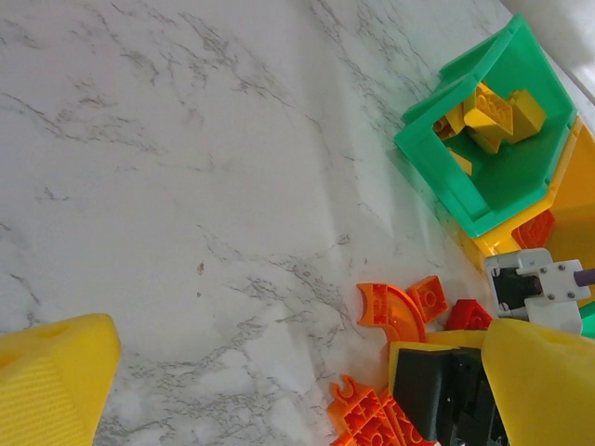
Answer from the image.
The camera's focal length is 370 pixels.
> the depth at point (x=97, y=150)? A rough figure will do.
21 centimeters
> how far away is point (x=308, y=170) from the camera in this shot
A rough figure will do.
29 centimeters
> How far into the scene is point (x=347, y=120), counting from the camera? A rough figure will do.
32 centimeters
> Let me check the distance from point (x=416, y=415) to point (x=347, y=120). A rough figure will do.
23 centimeters
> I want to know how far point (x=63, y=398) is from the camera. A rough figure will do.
8 centimeters
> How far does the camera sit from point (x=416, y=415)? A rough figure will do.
23 centimeters
